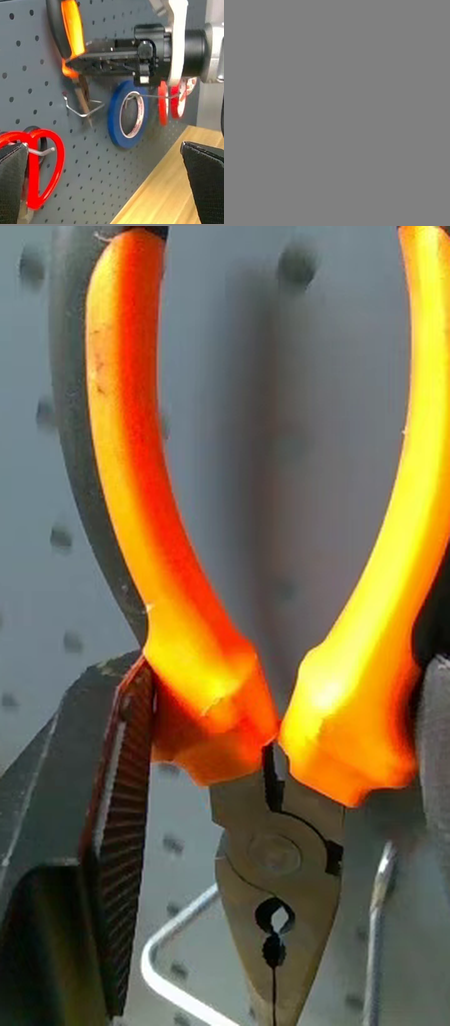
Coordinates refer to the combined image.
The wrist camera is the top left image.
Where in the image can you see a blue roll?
(127, 114)

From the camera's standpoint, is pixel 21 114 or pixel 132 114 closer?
pixel 21 114

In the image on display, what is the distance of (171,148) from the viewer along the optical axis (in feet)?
2.162

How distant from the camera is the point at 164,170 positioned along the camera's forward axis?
58.2cm

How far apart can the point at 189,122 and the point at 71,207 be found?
0.496 meters

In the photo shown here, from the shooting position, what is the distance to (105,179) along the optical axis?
16.39 inches

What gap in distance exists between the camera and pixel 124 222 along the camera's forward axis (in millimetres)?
454

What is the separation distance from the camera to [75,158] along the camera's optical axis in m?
0.336

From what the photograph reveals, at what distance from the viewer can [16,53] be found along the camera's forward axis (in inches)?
9.16

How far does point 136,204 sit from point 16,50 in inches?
14.95

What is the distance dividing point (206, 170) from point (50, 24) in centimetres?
21.0

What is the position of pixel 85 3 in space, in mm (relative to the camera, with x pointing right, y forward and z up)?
(-33, 306, 129)

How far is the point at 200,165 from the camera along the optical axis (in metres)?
0.095

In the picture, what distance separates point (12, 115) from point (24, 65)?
5.1cm

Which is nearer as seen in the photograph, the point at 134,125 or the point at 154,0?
the point at 154,0

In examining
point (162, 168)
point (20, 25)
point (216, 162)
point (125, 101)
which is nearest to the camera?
point (216, 162)

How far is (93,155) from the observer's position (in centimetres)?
37.2

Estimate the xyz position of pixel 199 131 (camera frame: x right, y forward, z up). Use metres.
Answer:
(0.238, 0.723, -0.056)
